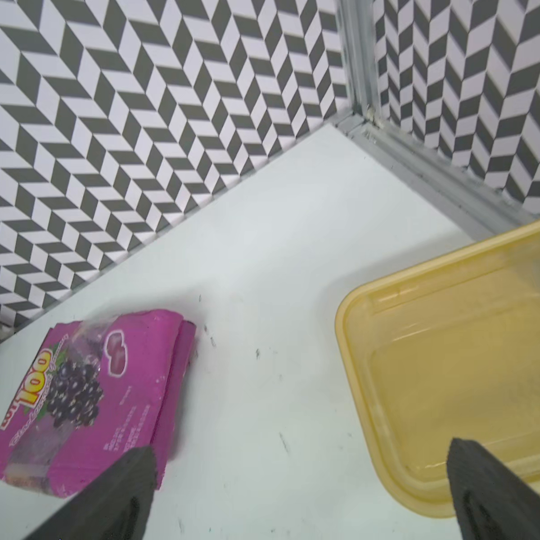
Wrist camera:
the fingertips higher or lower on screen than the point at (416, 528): higher
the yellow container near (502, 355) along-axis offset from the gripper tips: 106 millimetres
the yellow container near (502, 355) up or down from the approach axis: down
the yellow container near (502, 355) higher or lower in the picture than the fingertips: higher
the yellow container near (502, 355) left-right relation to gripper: right
